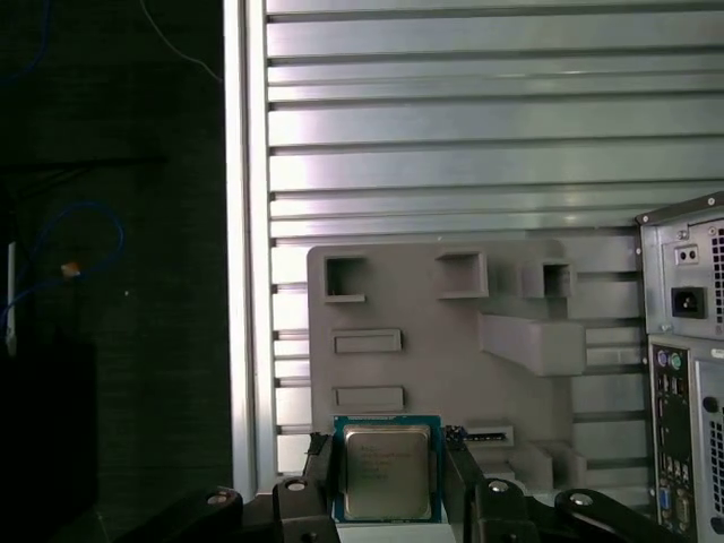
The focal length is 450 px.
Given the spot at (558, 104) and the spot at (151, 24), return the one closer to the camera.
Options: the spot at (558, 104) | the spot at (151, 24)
the spot at (558, 104)

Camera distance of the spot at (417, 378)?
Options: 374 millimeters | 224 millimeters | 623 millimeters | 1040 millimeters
374 millimeters

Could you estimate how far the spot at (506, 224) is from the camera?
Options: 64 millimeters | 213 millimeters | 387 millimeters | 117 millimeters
387 millimeters

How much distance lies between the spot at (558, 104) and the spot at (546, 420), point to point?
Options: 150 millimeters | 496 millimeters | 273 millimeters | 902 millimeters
273 millimeters

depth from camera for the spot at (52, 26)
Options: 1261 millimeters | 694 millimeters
1261 millimeters

